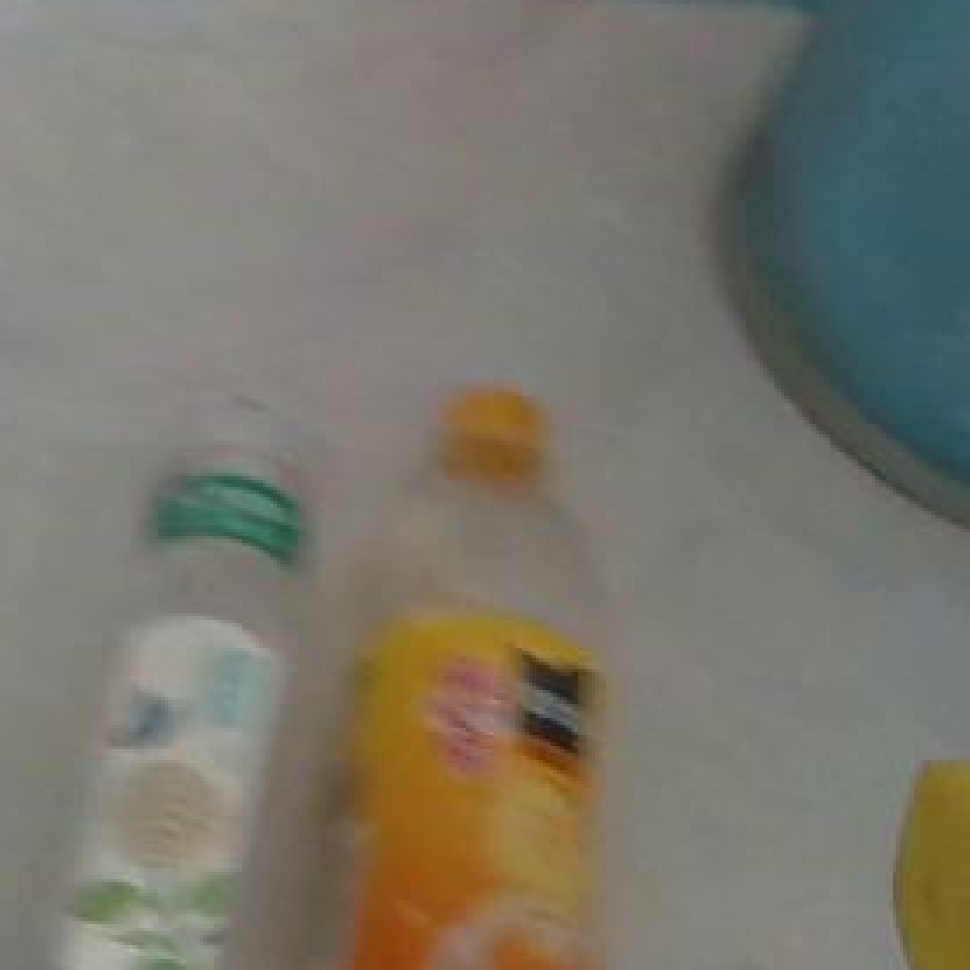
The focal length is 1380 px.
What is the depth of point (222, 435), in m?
0.349
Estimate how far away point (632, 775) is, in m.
0.364
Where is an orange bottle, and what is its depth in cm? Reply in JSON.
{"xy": [460, 877], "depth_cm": 27.8}
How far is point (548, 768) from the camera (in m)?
0.296
